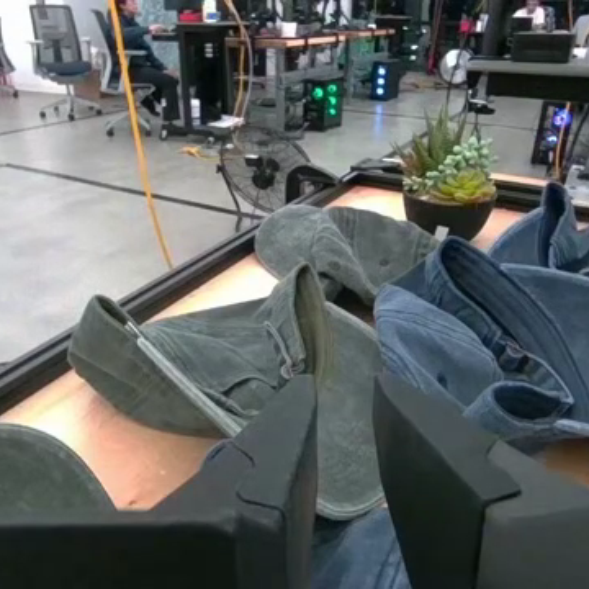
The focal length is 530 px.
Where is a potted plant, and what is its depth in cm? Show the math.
Location: (445, 161)
Edges: (402, 184), (488, 169)
Span in the image = sqrt((488 - 402)**2 + (184 - 169)**2) = 87 px
Physical span ~ 9.3 cm
Depth = focal length * physical span / span in the image = 530 * 9.3 / 87 = 56.7 cm
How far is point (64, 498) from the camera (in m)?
0.267
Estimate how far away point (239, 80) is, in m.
5.318
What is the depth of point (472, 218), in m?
0.585
